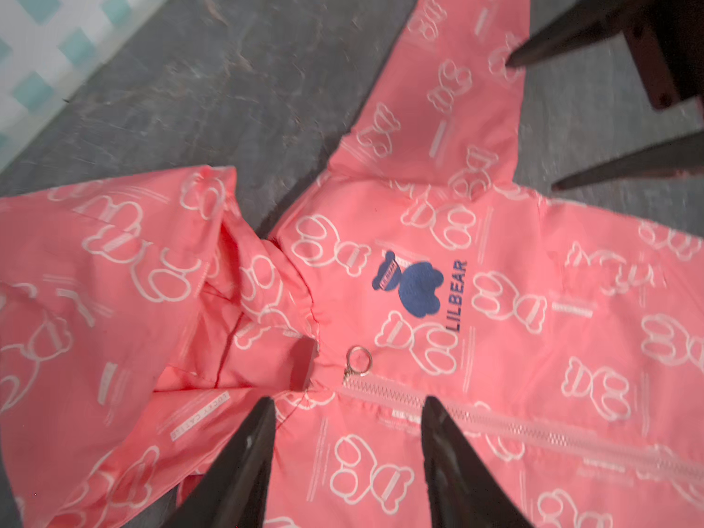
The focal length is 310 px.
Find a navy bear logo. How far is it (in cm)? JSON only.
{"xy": [419, 281], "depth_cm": 28.0}
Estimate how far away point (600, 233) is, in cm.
31.2
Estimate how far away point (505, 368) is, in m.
0.27
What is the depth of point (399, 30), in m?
0.37
